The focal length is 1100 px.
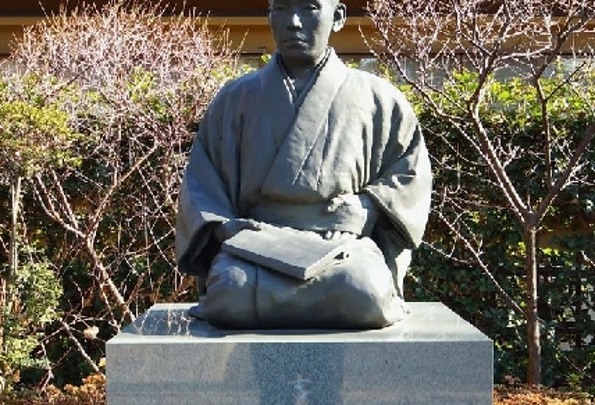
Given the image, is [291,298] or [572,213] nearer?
[291,298]

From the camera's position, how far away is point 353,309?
12.9ft

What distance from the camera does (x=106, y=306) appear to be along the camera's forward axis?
792 cm

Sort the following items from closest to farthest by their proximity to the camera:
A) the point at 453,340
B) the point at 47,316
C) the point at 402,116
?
the point at 453,340
the point at 402,116
the point at 47,316

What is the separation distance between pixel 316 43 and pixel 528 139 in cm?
397

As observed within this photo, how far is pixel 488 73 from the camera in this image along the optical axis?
6769 millimetres

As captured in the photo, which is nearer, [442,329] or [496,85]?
[442,329]

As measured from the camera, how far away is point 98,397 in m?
6.60

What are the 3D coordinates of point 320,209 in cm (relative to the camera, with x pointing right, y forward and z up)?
(9, 426, -3)

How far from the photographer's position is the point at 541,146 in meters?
7.88

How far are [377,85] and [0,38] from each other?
21.4 ft

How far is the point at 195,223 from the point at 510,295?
13.7 ft

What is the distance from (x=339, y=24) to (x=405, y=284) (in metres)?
3.66

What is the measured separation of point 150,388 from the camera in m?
3.75

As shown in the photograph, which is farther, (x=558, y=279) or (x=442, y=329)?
(x=558, y=279)

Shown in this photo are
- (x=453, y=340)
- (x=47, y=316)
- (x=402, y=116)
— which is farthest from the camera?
(x=47, y=316)

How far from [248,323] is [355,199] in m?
0.69

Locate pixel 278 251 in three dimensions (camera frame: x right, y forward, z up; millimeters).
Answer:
(-68, 3983, -176)

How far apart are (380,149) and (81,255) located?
4.13 meters

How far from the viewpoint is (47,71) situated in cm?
782

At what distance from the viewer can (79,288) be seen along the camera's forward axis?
7.96 m

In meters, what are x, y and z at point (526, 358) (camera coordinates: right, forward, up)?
(1.64, 7.86, -1.12)

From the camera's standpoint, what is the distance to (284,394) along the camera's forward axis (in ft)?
12.3
